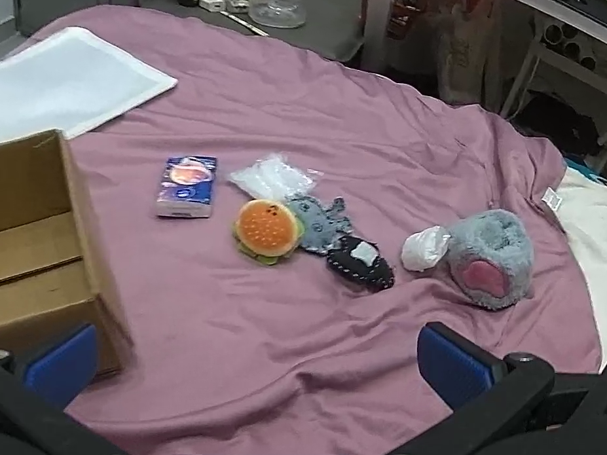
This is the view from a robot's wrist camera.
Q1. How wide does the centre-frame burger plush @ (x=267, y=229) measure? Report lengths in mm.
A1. It's about 57 millimeters across.

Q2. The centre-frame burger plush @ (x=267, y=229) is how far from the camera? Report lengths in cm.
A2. Somewhere near 41.6 centimeters.

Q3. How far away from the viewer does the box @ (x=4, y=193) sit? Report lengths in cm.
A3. The depth is 40.1 centimeters.

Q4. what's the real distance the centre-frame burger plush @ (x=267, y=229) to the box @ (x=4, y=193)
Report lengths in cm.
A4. My estimate is 24.2 centimeters.

